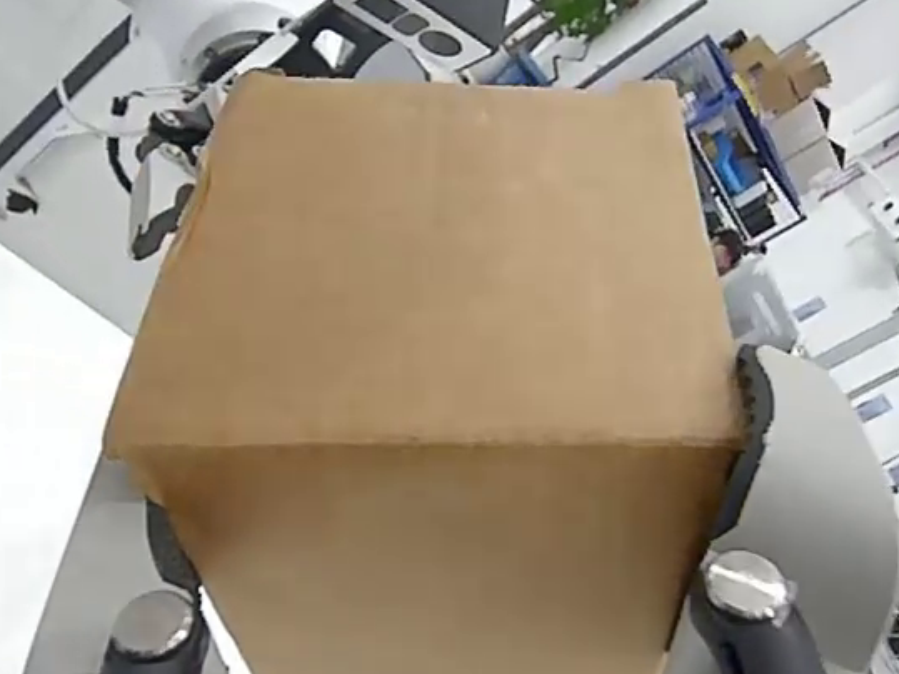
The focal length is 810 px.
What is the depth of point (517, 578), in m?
0.120
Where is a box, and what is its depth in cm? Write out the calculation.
Location: (427, 404)
Endpoints: (120, 388), (738, 404)
Size in pixels = sqrt((738 - 120)^2 + (404 - 388)^2) = 618 px
Physical size: about 7.7 cm
Distance from the camera = focal length * physical size / size in pixels = 810 * 7.7 / 618 = 10.1 cm
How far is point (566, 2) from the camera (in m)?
4.525
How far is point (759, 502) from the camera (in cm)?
9.2
